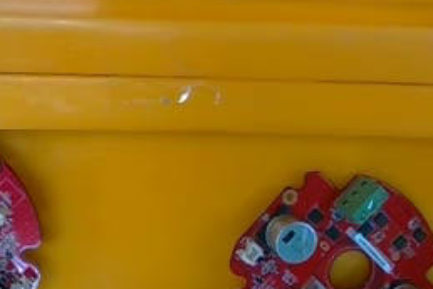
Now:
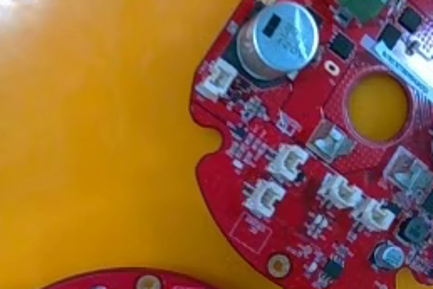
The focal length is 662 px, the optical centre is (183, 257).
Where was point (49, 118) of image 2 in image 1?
[139, 248]
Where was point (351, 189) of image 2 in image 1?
out of view
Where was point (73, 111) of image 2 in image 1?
[154, 246]
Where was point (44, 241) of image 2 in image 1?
out of view
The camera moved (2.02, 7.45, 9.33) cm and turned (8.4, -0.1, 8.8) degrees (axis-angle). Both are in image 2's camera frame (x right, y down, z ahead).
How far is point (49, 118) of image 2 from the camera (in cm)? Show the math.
Match in image 1: (139, 248)
Lens distortion: small
With the camera's turn undone = (139, 248) rotated by (-8.4, 0.1, -8.8) degrees = (146, 352)
Shift in y = 352 - 118 = 234 px
Pixels from centre = 352 - 257 = 95 px
Depth = (focal length * move down - pixels from centre * move ahead) / shift = (662 * 7.45 - 95 * 9.33) / 234 = (4931.9 - 886.35) / 234 = 4045.55 / 234 = 17.3 cm
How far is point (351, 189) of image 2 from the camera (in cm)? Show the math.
Match in image 1: out of view, so can't triangulate
Depth ~ 16.8 cm
